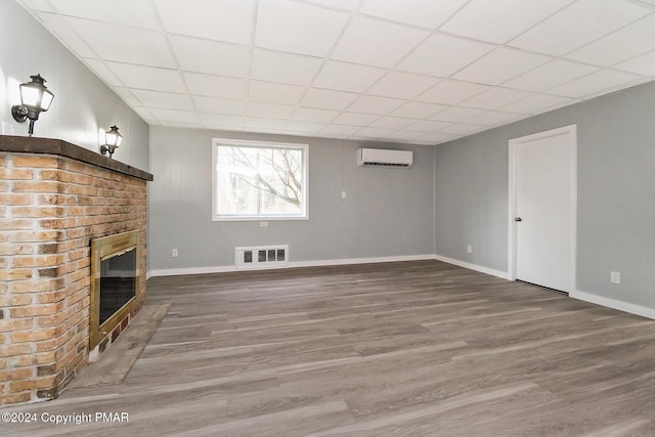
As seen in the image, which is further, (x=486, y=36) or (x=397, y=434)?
(x=486, y=36)

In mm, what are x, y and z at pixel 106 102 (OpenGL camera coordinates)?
(-2409, 1263, -3133)

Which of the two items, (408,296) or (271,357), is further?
(408,296)

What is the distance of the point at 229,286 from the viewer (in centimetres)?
405

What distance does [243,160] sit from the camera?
512 cm

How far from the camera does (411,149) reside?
5.96 metres

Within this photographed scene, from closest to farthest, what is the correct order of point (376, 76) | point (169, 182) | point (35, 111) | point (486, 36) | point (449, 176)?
point (35, 111), point (486, 36), point (376, 76), point (169, 182), point (449, 176)

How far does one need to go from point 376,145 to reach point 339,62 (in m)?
3.26

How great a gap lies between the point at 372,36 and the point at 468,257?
172 inches

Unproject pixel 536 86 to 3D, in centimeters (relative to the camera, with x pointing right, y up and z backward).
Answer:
(223, 141, -305)

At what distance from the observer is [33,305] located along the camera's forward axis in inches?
63.7

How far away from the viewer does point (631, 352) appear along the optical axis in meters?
2.22

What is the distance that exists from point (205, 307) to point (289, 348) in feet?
4.59

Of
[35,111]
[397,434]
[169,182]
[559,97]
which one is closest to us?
[397,434]

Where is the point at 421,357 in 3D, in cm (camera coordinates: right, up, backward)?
(70, -104, -213)

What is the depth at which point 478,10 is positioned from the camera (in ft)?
6.25

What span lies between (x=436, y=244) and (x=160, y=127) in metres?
5.60

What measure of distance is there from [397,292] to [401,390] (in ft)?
6.84

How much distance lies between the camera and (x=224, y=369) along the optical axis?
1963mm

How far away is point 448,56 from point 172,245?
4.58 metres

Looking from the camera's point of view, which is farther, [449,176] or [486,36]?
[449,176]

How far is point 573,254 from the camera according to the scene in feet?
11.8

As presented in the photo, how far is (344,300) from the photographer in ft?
11.3
